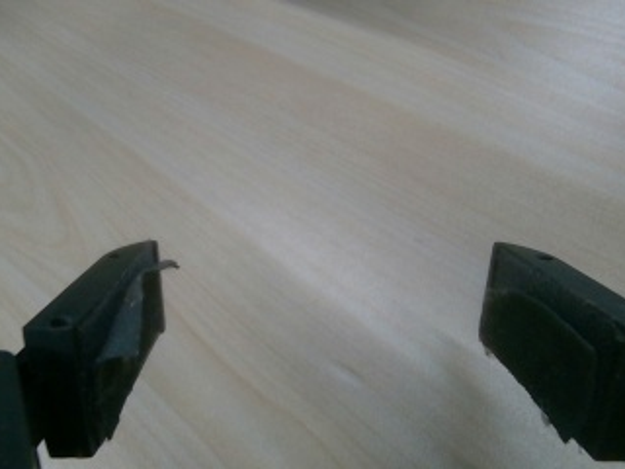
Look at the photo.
**the depth at the spot at pixel 202,360?**
135 millimeters

**Camera-wise, the spot at pixel 588,321 or the spot at pixel 581,186, which is closer?**
the spot at pixel 588,321

**Would you say the spot at pixel 225,411 is behind the spot at pixel 49,110, depth-wise, from the camera's view?**
no

**Give me the direct distance from the spot at pixel 202,360 to the spot at pixel 49,110.**
163 millimeters

**How far away does the spot at pixel 122,100 sit from the point where this was shot?**
204 millimeters

